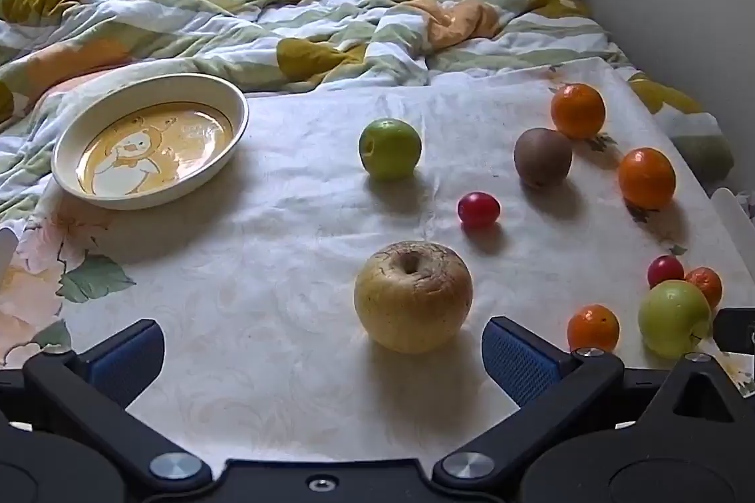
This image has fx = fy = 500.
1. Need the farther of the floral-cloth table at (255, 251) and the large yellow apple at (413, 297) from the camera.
the floral-cloth table
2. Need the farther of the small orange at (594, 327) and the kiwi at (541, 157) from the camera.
the kiwi
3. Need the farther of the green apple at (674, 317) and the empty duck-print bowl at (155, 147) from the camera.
the empty duck-print bowl
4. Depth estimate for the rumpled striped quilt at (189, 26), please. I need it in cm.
100.4 centimetres
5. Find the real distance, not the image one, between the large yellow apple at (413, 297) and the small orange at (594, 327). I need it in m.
0.124 metres
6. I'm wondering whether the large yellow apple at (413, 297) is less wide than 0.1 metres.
yes
